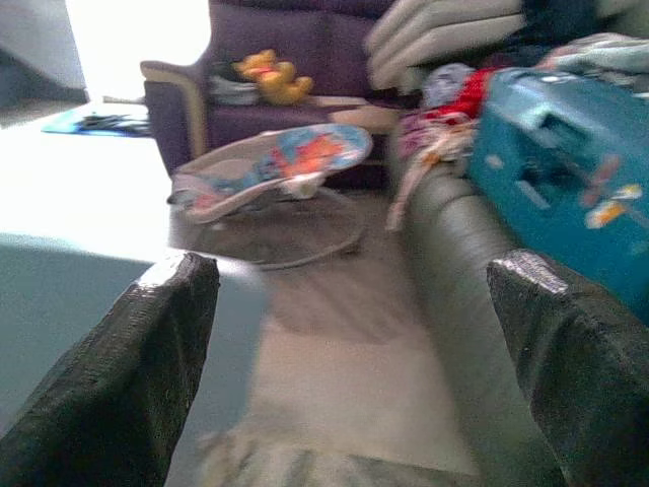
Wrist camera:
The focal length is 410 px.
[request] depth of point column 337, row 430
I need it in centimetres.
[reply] Around 89.3 cm.
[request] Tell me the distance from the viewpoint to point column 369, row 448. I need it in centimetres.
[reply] Around 86.5 cm.
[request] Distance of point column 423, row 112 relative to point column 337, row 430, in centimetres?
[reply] Around 91.4 cm.
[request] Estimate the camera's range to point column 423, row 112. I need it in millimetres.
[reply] Around 1248 mm.
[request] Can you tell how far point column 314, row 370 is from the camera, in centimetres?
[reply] Around 100.7 cm.
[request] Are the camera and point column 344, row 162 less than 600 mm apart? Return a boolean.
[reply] False
